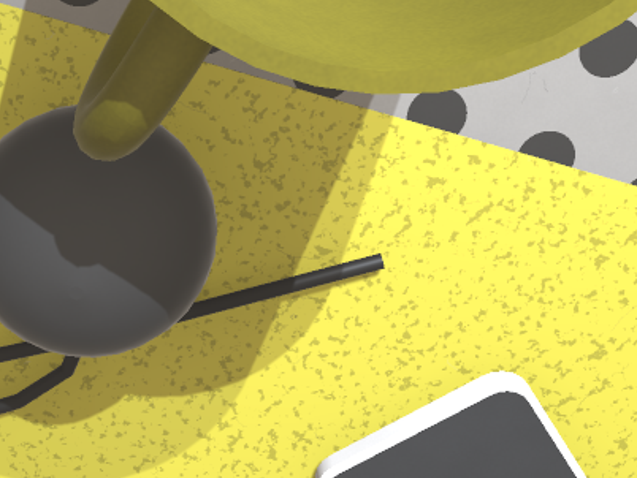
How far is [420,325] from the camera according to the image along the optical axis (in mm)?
265

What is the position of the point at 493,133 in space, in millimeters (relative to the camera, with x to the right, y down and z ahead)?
(44, -27, 242)

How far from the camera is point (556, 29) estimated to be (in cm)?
11.8

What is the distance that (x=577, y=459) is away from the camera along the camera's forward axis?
292 millimetres

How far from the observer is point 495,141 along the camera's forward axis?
0.243 meters

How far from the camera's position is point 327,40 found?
126 millimetres

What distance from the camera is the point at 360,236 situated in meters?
0.250

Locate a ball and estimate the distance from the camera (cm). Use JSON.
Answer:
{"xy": [87, 238], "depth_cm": 18.2}

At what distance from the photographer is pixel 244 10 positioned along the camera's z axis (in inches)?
4.90

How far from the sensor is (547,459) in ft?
0.918
